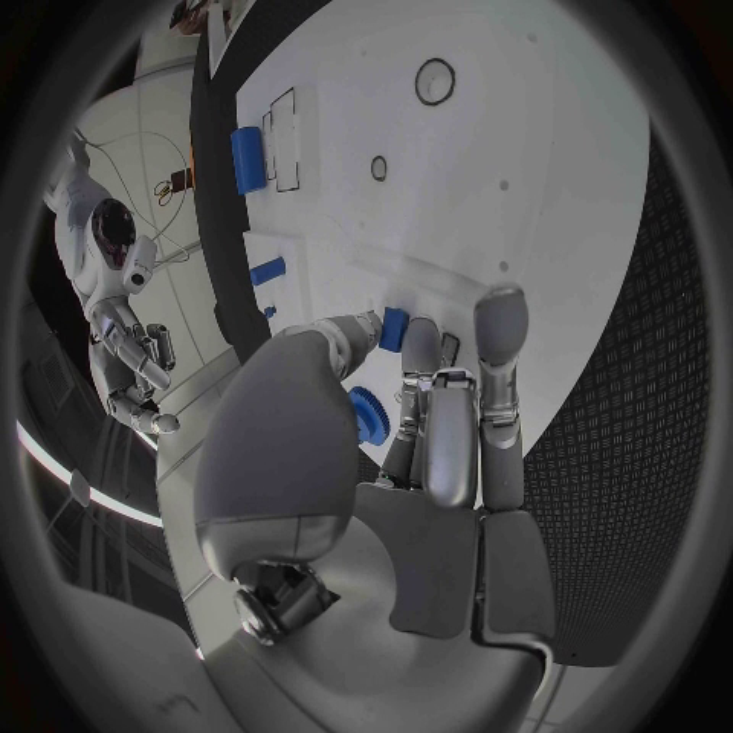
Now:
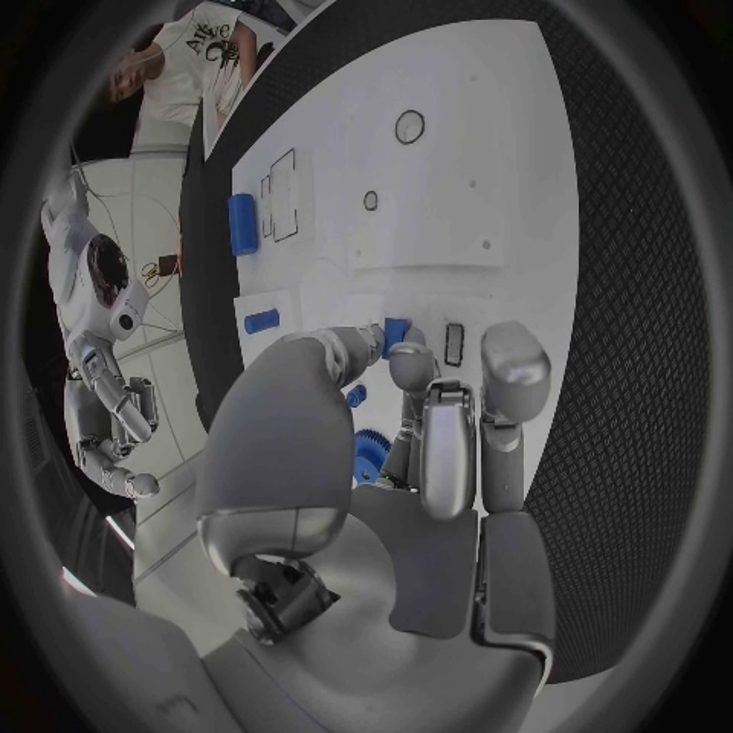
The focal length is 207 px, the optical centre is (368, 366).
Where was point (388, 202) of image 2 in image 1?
[400, 176]
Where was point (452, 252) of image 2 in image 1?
[465, 261]
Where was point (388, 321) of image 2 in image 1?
[388, 311]
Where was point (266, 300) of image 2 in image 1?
[273, 246]
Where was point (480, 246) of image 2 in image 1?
[497, 266]
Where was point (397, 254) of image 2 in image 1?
[404, 241]
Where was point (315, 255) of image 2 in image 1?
[320, 212]
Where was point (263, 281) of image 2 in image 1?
[271, 223]
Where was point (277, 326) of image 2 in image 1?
[283, 274]
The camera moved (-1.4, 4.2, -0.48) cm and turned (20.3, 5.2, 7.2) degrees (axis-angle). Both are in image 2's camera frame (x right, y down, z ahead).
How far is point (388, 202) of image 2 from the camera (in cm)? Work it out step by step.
Match in image 1: (400, 176)
Lens distortion: too large to triangulate
Depth ≈ 12.1 cm
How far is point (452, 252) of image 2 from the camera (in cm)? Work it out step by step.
Match in image 1: (465, 261)
Lens distortion: too large to triangulate
Depth ≈ 10.9 cm
